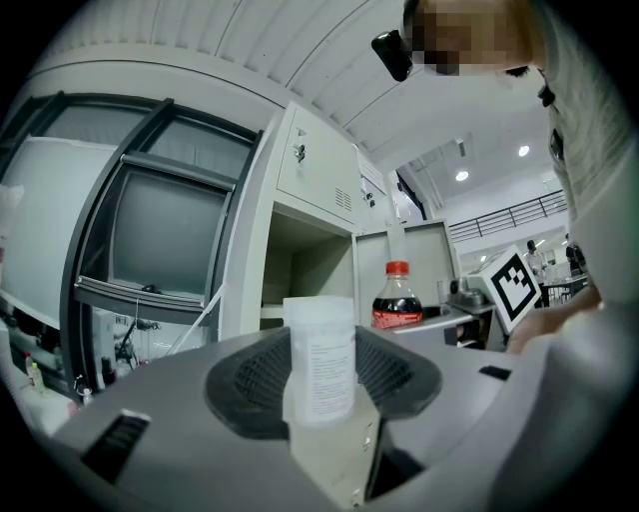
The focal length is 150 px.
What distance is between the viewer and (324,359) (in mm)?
96

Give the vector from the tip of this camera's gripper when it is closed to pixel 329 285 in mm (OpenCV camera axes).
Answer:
(22, 49, 379)

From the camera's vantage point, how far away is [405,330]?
11.9 cm

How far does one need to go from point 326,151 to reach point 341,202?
0.656 ft

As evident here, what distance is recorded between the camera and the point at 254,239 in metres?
0.243

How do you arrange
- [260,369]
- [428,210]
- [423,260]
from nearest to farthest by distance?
[260,369] < [423,260] < [428,210]

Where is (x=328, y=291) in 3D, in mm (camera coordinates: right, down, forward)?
(26, 122, 488)

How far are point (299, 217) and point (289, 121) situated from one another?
0.328m

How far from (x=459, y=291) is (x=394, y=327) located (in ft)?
0.330

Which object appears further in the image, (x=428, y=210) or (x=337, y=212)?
(x=428, y=210)

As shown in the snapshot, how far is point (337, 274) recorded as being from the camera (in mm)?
472

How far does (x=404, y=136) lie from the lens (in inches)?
54.68

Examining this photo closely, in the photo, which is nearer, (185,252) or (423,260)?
(423,260)

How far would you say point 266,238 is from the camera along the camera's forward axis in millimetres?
258

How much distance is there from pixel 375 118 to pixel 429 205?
4.836 metres

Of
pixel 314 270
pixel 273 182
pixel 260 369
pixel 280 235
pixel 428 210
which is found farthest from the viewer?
pixel 428 210

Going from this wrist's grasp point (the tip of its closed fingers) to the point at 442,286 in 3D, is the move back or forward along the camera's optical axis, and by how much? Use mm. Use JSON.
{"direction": "forward", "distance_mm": 176}

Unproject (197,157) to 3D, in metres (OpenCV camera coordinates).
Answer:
(-1.010, -0.793, 0.894)

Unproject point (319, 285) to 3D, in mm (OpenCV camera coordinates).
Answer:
(-4, 111, 530)

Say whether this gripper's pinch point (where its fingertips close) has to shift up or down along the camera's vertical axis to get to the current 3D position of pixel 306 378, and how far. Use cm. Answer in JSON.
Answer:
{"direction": "down", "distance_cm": 4.1}

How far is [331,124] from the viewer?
1384mm

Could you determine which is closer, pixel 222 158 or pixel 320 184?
pixel 320 184

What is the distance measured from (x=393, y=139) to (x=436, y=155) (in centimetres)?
349.0

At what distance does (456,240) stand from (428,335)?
618.8 centimetres

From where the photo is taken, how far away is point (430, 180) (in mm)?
4037

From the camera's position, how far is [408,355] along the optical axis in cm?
6.1

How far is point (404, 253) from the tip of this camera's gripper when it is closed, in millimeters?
310
